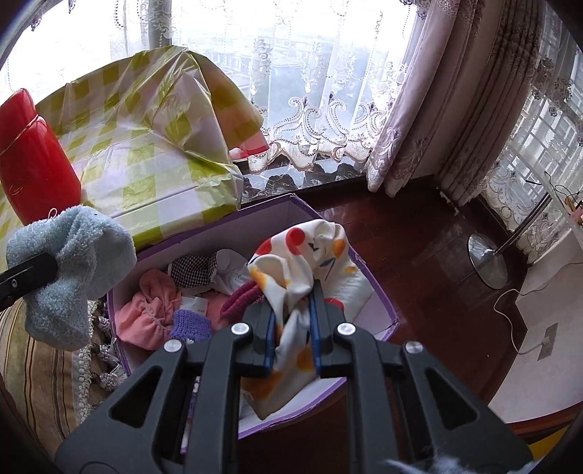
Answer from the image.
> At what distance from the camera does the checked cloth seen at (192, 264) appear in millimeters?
about 297 mm
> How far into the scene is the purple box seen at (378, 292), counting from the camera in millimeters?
about 261 mm
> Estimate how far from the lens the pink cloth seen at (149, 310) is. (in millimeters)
about 221 mm
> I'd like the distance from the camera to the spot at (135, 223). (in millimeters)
about 235 mm
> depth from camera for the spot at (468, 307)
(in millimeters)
about 920 mm
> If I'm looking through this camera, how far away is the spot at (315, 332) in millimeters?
about 79 mm
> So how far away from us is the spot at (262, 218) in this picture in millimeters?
about 340 mm
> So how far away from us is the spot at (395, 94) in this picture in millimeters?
about 861 mm
